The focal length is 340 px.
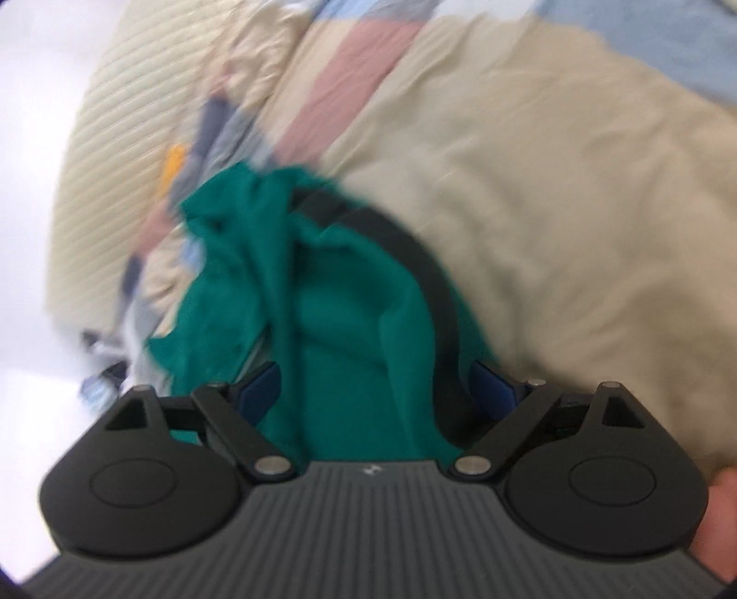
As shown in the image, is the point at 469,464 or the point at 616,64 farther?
the point at 616,64

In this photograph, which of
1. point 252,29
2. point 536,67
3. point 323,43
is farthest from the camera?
point 252,29

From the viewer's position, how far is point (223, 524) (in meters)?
0.040

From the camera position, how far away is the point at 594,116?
143 mm

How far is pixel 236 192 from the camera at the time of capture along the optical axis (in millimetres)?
369

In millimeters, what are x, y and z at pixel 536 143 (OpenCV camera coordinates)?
(94, -83, 171)

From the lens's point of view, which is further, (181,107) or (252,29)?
(181,107)

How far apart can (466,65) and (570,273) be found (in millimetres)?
186

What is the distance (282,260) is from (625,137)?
0.260 meters

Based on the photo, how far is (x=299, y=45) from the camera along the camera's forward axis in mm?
529

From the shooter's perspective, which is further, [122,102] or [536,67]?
[122,102]

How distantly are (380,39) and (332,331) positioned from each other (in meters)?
0.364

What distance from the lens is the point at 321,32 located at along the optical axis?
48.6 centimetres

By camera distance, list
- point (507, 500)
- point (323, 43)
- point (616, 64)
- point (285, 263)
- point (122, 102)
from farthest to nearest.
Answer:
point (122, 102) > point (323, 43) > point (285, 263) > point (616, 64) > point (507, 500)

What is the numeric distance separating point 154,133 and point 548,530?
1.208 m

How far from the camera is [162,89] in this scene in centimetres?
77.9

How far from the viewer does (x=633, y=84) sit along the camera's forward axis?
125 mm

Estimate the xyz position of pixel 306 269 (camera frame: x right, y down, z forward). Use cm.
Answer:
(-5.6, -1.4, 27.5)

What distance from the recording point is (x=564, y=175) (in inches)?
6.13

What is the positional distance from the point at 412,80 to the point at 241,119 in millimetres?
479

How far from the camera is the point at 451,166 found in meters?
0.221

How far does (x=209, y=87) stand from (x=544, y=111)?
1061 millimetres

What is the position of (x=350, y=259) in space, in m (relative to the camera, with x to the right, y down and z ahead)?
(-0.017, -0.019, 0.240)
